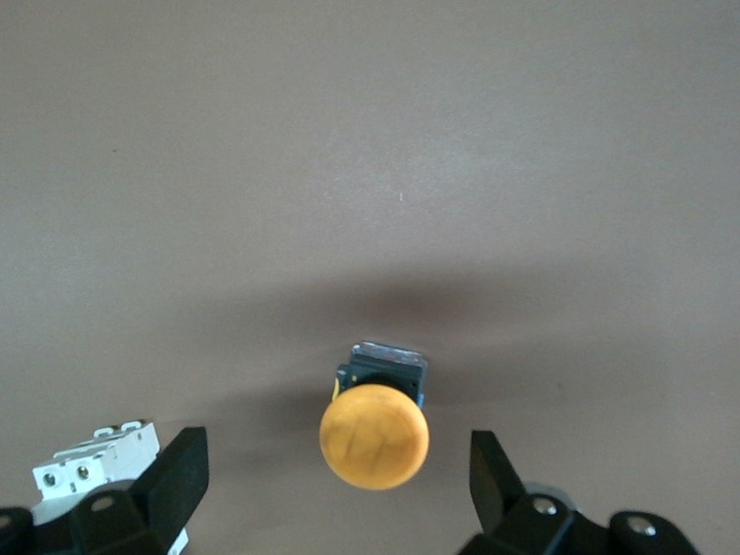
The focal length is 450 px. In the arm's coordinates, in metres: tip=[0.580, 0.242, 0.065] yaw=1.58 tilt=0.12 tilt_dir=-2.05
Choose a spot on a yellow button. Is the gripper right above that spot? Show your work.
Yellow button: at (375, 433)
Spot straight below the gripper: (343, 442)
Error right in the picture: about 0.013 m
Error up in the picture: about 0.006 m
Picture right, in the arm's axes = (cos(yaw), sin(yaw)) = (cos(1.58), sin(1.58)) = (-0.009, 1.000)
Picture up, in the arm's axes = (-sin(yaw), cos(yaw)) = (-1.000, -0.009)
Move = error right * picture right + error up * picture up = 0.013 * (-0.009, 1.000) + 0.006 * (-1.000, -0.009) = (-0.006, 0.013) m
Target = tip + move = (0.580, 0.242) + (-0.006, 0.013) = (0.574, 0.255) m
Distance to move = sqrt((-0.006)^2 + 0.013^2) = 0.014 m
Lined up (within 0.02 m)? 0.014 < 0.02, so yes
